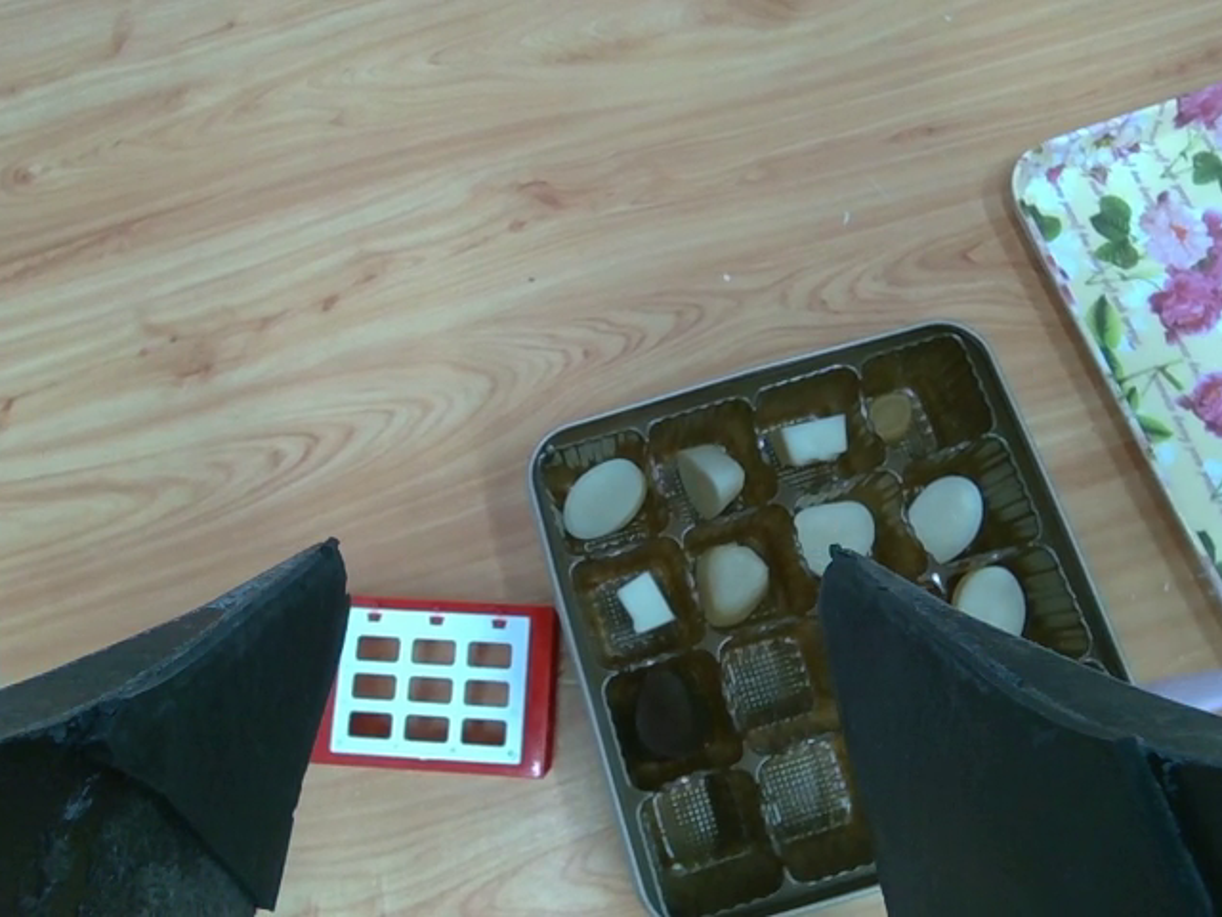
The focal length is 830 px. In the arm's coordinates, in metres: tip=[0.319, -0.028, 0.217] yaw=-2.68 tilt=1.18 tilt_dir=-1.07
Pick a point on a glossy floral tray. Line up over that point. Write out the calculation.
Glossy floral tray: at (1201, 201)
Spot straight below the gripper: (616, 638)
Offset right in the image ~ 0.269 m
Offset up in the image ~ 0.201 m
Image right, in the arm's axes = (cos(yaw), sin(yaw)) = (cos(-2.68), sin(-2.68)) = (-0.895, -0.445)
Image up, in the arm's axes = (-sin(yaw), cos(yaw)) = (0.445, -0.895)
Move = offset right * image right + offset up * image up = 0.269 * (-0.895, -0.445) + 0.201 * (0.445, -0.895) = (-0.151, -0.300) m
Goal = tip + move = (0.319, -0.028) + (-0.151, -0.300) = (0.168, -0.328) m
Distance to move = sqrt((-0.151)**2 + (-0.300)**2) = 0.336 m
Lined up already (within 0.02 m)? 0.336 >= 0.02, so no
